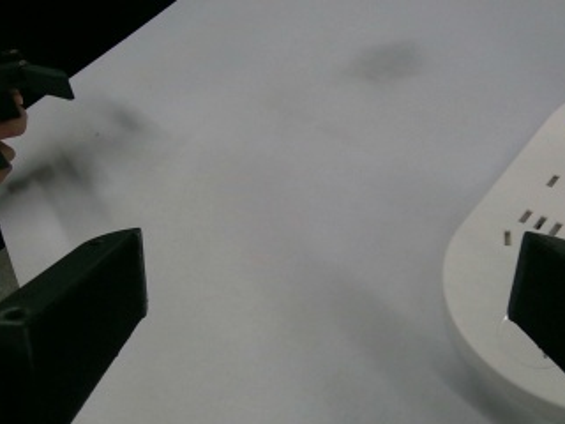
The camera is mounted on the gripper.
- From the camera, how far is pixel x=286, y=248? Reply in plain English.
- Roughly 24.8 cm.
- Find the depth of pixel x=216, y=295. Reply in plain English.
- Close to 24.7 cm.
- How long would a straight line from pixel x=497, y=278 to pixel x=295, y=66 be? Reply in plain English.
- Best guess: 27.5 cm.
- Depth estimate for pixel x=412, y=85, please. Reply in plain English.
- Depth: 29.2 cm.
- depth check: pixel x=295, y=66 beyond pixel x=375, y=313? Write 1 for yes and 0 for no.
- 1
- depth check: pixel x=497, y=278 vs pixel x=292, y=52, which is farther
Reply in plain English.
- The farther one is pixel x=292, y=52.
